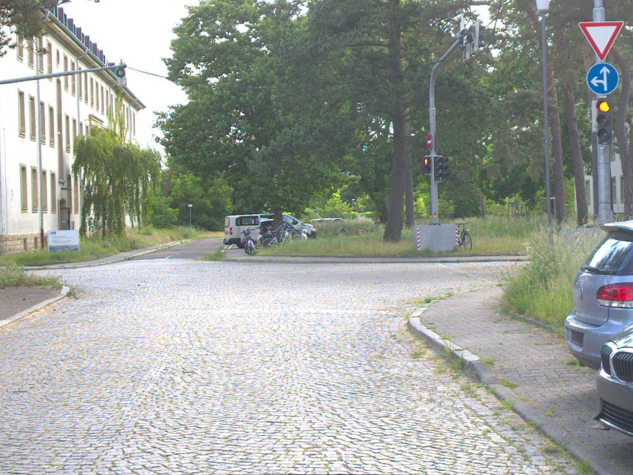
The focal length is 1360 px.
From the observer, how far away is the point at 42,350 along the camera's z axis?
54.0 ft

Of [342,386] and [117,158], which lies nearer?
[342,386]

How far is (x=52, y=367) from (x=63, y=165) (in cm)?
5825

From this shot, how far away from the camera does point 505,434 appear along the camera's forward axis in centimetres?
981

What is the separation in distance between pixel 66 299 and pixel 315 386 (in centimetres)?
1542

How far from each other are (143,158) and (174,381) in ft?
214

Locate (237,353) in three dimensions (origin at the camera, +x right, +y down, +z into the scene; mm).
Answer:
(-900, 1305, 15337)

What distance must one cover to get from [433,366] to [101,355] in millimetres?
3909

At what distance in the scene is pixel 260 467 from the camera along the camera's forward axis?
27.4ft

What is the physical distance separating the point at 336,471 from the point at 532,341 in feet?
24.4

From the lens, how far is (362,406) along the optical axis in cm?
1102

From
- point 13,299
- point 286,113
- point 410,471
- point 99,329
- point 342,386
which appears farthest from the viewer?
point 286,113

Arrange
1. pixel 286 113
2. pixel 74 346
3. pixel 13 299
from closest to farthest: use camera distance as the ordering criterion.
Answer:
pixel 74 346
pixel 13 299
pixel 286 113

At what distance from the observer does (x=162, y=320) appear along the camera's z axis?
20.8 m

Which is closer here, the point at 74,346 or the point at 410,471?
the point at 410,471

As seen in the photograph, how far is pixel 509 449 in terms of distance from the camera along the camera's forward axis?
9177mm

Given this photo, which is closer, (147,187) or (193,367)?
(193,367)

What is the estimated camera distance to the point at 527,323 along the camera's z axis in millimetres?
17536

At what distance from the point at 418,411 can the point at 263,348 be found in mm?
5402

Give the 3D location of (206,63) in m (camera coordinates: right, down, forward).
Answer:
(-5.52, -8.70, 68.08)

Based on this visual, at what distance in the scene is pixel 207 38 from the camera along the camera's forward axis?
6645 cm

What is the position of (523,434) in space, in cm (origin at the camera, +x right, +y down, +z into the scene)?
(150, 142, 985)

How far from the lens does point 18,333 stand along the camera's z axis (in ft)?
66.8
